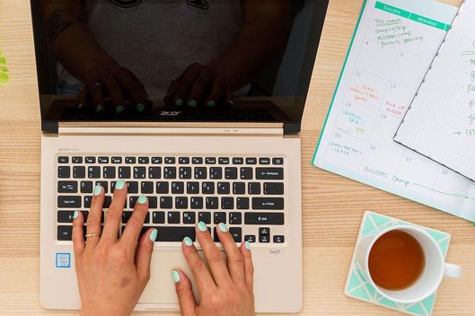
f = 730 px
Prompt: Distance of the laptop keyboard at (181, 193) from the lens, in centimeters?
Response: Roughly 88.7 centimeters

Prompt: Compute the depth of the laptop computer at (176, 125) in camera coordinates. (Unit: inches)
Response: Roughly 35.1 inches

